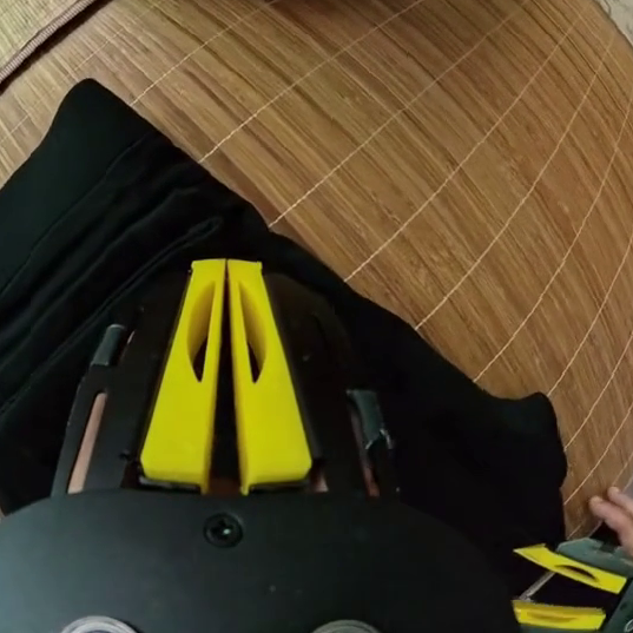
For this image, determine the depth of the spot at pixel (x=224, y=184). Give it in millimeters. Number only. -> 174
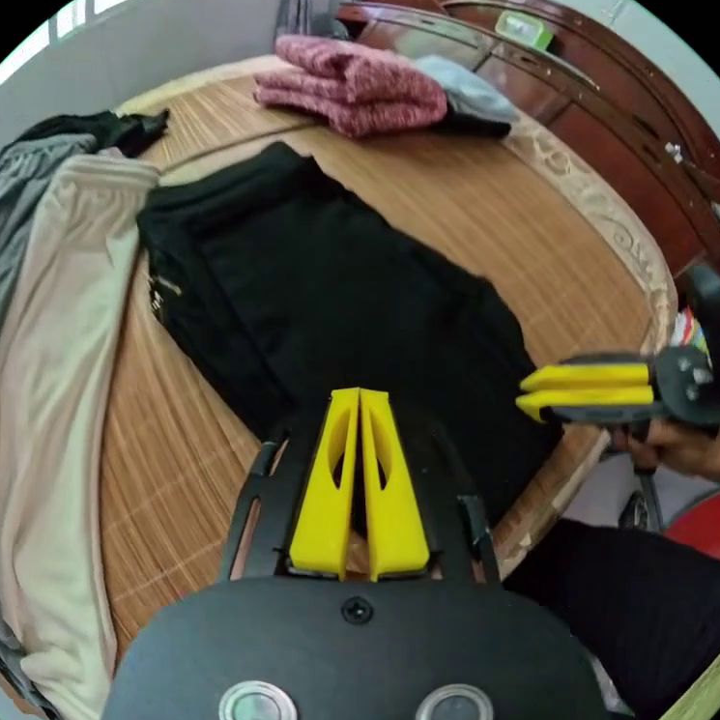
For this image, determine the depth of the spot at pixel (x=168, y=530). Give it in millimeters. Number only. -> 169
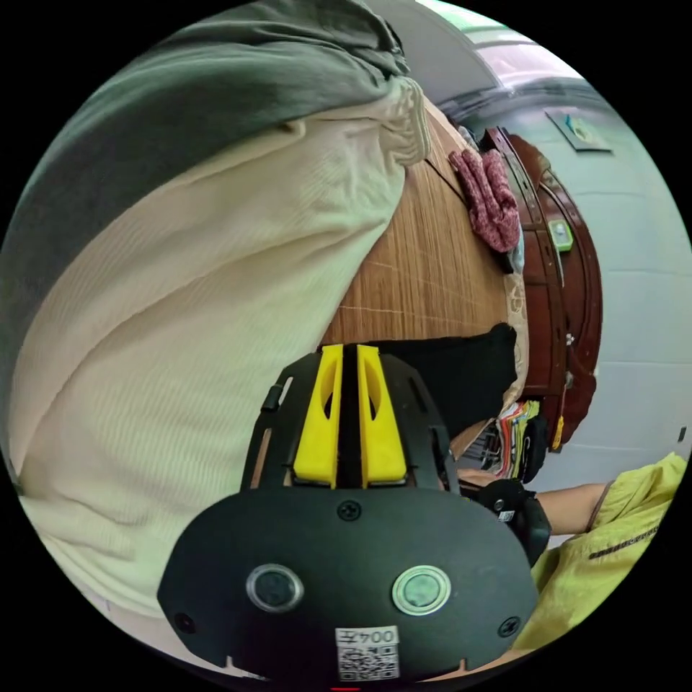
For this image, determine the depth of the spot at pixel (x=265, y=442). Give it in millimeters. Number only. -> 68
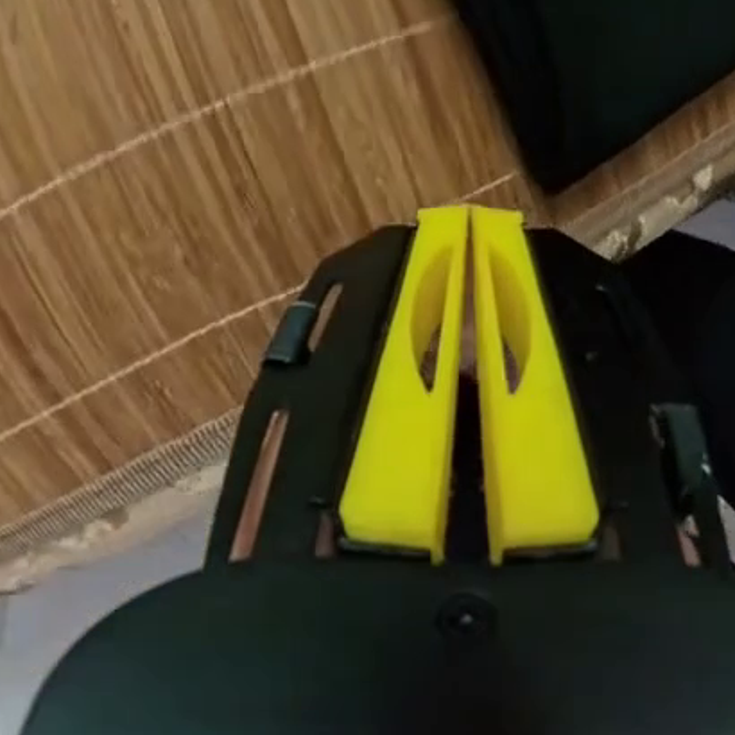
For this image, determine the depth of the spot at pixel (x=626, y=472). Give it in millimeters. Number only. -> 68
